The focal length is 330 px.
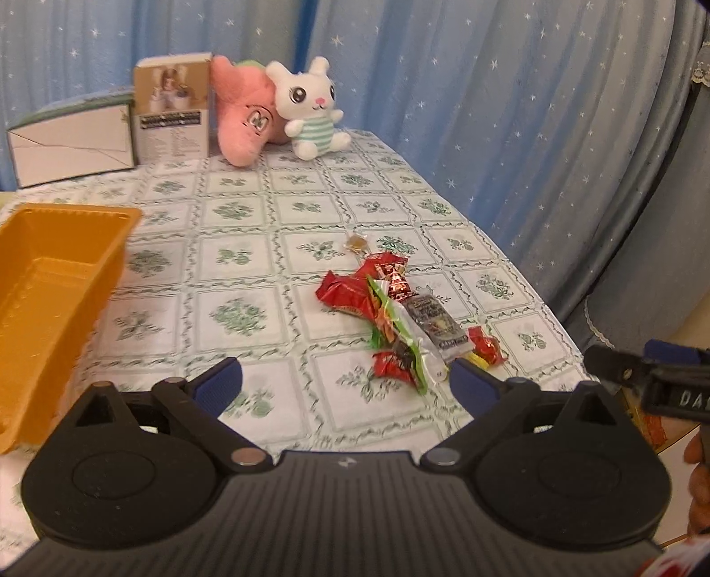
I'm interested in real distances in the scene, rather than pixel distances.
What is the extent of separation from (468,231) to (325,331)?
0.300m

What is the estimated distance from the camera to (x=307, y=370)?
0.274 meters

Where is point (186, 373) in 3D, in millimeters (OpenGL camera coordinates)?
(-139, -72, -246)

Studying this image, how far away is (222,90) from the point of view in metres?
0.466

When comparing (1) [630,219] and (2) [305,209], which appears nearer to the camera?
(2) [305,209]

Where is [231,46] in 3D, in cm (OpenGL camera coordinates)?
(-29.2, 57.4, -59.9)

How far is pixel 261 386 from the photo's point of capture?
253 millimetres

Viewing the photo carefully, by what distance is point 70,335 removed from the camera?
0.190 meters

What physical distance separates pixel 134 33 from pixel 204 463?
3.267ft

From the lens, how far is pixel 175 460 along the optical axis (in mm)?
54

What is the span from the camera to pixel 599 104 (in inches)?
28.15

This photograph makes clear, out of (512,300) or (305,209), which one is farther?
(305,209)

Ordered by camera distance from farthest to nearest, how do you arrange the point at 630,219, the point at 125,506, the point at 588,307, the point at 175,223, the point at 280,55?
the point at 588,307, the point at 630,219, the point at 280,55, the point at 175,223, the point at 125,506

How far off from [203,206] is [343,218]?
0.192 meters

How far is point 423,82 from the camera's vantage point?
729 mm

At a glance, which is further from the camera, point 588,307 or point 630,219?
point 588,307

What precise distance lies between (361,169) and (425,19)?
1.545ft

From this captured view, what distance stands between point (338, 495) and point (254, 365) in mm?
232

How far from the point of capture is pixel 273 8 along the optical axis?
503 mm

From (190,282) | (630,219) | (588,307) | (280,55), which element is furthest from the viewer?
(588,307)

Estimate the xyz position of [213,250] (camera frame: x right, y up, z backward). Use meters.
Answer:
(-0.161, 0.043, -0.356)

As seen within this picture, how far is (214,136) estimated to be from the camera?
0.528 metres

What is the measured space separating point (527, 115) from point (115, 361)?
1.065 meters
